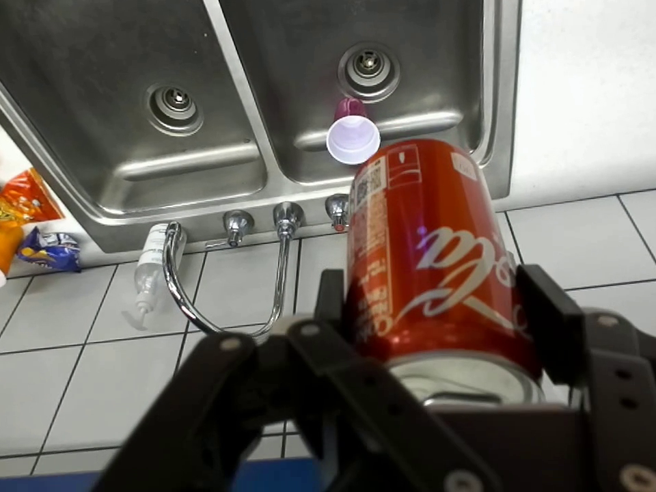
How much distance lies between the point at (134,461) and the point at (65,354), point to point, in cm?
Around 97.7 cm.
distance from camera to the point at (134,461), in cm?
About 8.4 cm.
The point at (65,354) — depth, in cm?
Approximately 93.4 cm.
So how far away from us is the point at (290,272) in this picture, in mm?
Approximately 963 mm.
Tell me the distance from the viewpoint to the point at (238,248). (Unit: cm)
104.1 cm or so.
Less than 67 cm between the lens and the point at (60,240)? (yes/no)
No
